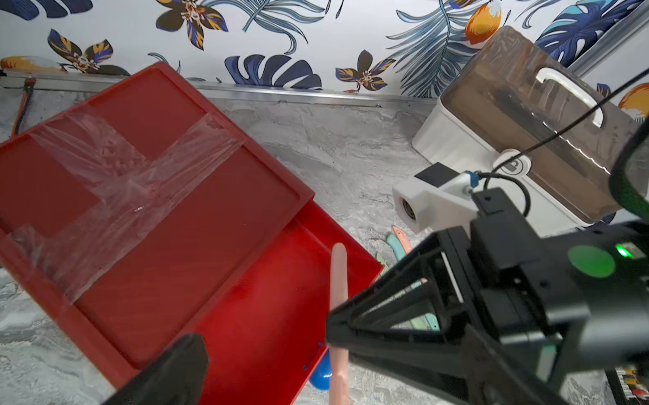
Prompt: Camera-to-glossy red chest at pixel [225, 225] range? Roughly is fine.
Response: 9 in.

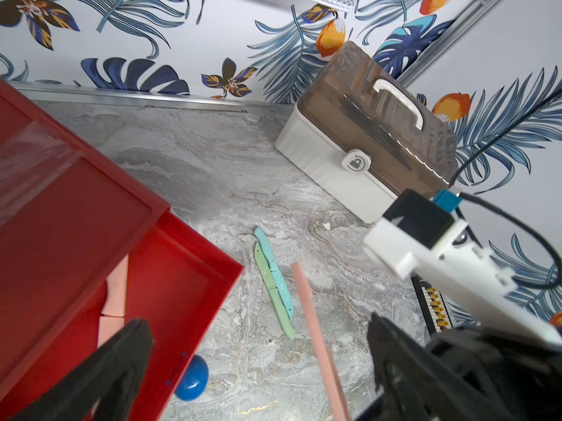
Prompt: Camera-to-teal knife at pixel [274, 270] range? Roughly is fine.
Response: 18 in.

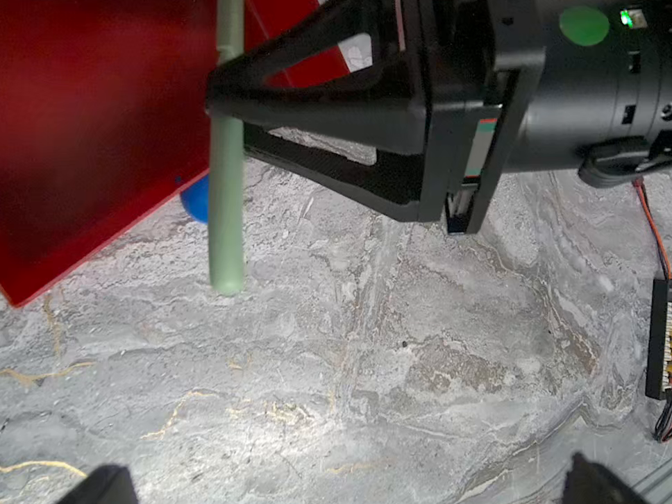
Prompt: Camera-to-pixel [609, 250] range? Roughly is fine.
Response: 20 in.

